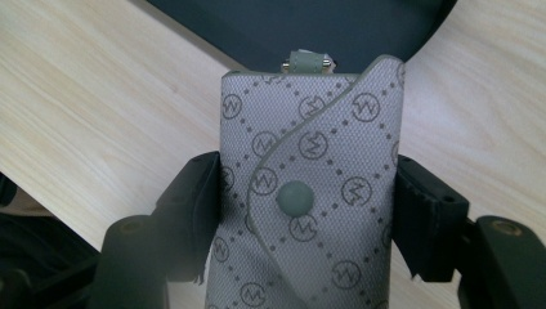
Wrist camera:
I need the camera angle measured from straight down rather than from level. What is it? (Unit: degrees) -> 11
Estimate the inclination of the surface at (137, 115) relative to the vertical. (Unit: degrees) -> 90
